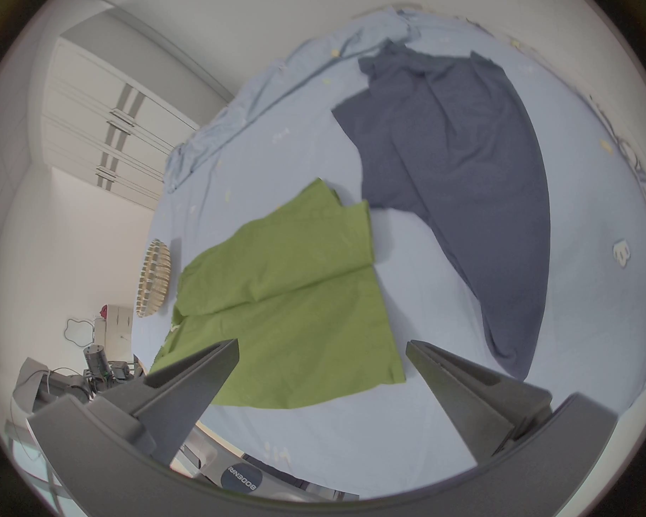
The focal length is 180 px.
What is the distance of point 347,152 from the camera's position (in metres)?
0.28

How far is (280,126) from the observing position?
408mm

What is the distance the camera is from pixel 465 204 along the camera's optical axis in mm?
159

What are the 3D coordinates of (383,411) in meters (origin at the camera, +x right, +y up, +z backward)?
(0.065, -0.163, -0.157)

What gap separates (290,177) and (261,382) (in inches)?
13.39

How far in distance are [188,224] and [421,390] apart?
70.5 centimetres

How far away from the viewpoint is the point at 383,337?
0.17 m

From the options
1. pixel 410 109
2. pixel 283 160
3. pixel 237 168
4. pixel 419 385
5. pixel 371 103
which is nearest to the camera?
pixel 419 385

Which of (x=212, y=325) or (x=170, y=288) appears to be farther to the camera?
(x=170, y=288)

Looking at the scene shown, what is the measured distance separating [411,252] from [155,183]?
2.24 metres

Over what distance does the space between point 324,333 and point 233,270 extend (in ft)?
0.57

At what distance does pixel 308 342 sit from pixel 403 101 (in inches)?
15.52

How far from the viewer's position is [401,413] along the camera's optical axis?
0.483 ft

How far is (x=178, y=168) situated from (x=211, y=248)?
2.690ft

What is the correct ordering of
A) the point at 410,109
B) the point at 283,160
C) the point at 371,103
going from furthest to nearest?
1. the point at 283,160
2. the point at 371,103
3. the point at 410,109

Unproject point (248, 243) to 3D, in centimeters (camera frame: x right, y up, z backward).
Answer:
(-11.8, 2.3, -27.6)

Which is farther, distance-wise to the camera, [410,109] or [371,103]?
[371,103]

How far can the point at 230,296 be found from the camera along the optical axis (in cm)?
26.4

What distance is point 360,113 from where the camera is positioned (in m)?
0.28

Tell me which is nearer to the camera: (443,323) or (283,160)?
(443,323)

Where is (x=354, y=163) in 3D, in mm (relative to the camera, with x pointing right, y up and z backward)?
(49, 146, -262)

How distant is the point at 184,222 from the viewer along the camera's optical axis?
546mm

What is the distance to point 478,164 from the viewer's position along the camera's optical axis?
6.41 inches
